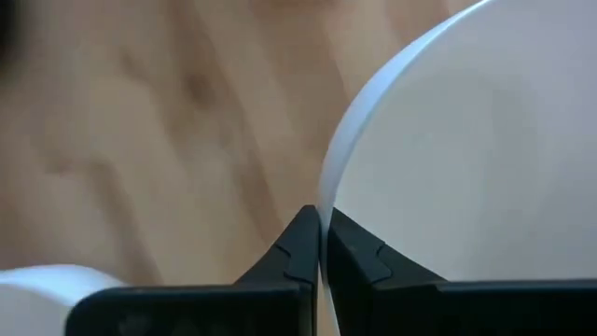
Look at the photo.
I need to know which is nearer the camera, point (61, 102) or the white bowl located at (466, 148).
The white bowl located at (466, 148).
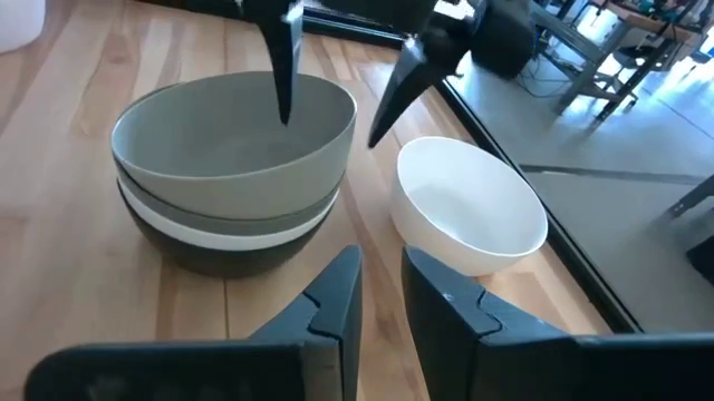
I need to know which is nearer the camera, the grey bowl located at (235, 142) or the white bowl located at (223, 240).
The white bowl.
